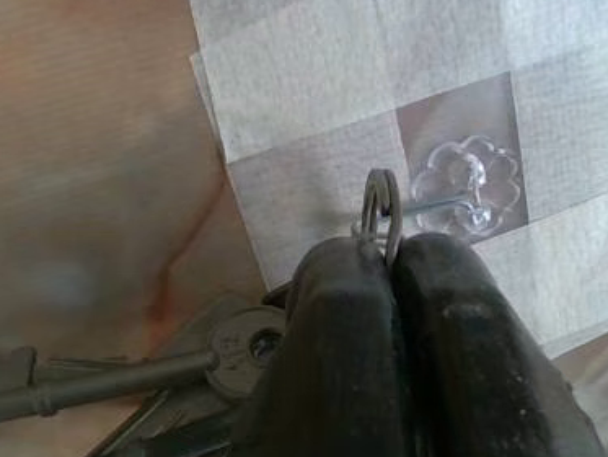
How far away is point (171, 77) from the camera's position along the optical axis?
12.6cm

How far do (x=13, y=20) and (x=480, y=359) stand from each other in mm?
100

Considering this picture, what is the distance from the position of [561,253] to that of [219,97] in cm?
9.0

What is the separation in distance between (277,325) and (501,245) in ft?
0.202

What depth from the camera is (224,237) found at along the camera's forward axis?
14.0 centimetres

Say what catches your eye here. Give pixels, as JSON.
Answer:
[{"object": "metal key ring", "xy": [380, 208]}, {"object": "clear plastic hook", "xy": [463, 186]}]

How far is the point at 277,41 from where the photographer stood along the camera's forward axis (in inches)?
5.02

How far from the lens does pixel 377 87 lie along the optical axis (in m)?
0.134

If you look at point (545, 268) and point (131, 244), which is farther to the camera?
point (545, 268)

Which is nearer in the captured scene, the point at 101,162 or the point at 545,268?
the point at 101,162

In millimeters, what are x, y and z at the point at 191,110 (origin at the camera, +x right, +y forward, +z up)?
(-22, 129, 23)

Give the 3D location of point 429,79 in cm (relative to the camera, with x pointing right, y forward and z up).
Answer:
(2.6, 13.6, 3.1)

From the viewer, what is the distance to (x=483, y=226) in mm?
150

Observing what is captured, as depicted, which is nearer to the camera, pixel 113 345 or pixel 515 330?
pixel 515 330

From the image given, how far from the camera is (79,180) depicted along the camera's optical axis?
13.1 cm

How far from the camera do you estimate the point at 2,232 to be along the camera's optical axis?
132mm

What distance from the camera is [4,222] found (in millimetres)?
131

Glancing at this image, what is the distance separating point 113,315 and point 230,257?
0.028 m
